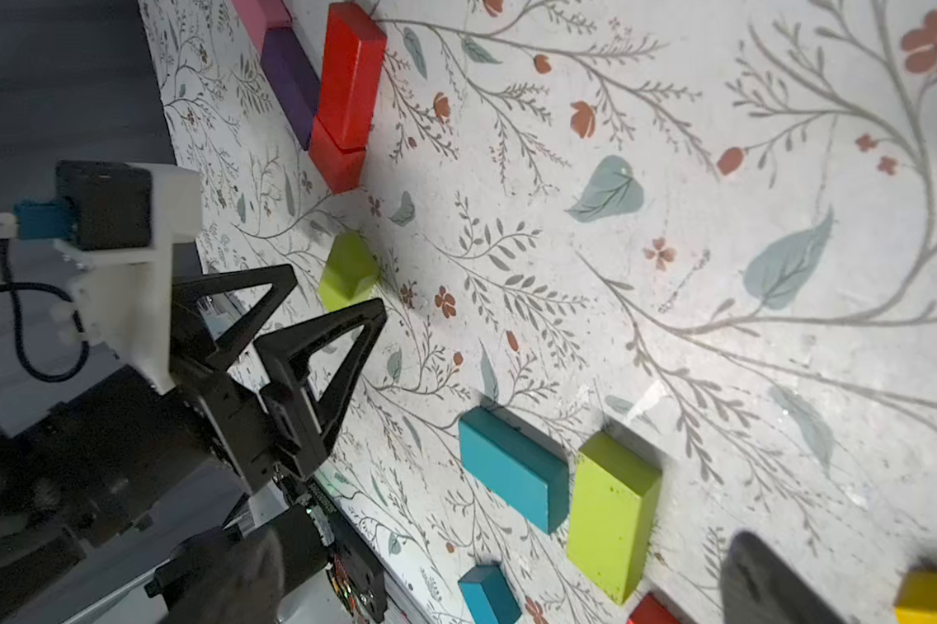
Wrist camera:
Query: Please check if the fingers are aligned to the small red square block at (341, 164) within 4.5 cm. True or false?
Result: false
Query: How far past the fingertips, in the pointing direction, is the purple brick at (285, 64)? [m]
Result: around 0.256 m
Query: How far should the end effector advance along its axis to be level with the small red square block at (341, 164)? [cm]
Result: around 21.9 cm
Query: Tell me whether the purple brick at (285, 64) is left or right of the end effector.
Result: left
